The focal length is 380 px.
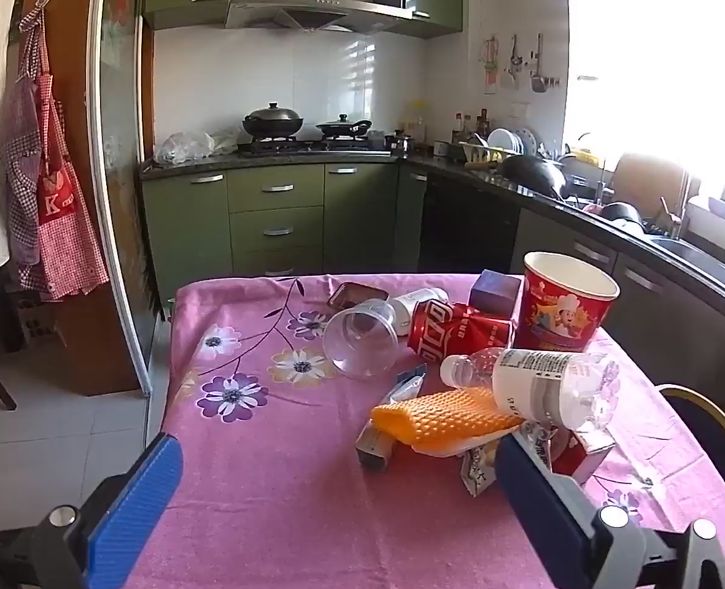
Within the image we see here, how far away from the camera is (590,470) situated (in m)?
0.253

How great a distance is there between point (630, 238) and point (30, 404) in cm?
225.9

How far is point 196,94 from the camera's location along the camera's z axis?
1774 millimetres

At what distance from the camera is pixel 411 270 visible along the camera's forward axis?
6.240ft

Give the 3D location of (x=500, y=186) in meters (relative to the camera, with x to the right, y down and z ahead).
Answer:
(0.479, -0.384, 1.222)

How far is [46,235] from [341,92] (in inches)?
71.29

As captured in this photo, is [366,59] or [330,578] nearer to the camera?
[330,578]

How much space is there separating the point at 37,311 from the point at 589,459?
86.92 inches

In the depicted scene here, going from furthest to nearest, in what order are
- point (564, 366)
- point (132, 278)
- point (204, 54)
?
point (204, 54), point (132, 278), point (564, 366)

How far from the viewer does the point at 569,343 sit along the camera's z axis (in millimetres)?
418

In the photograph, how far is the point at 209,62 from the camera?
1.723m

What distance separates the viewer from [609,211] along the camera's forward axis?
1.026 metres

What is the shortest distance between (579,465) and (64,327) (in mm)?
1522

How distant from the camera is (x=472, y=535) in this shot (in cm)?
22.6

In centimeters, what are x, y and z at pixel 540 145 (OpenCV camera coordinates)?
(86.2, -73.8, 158.6)

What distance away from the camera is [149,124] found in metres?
1.689

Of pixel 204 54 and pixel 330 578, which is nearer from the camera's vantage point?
pixel 330 578

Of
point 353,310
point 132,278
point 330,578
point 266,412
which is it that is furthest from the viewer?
point 132,278

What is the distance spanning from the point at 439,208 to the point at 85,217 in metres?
1.360

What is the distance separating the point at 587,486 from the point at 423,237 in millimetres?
1564

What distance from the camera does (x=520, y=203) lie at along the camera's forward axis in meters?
1.144

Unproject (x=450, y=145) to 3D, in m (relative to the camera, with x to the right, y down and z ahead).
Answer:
(0.500, -0.850, 1.985)

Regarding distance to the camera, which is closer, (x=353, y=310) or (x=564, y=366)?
(x=564, y=366)
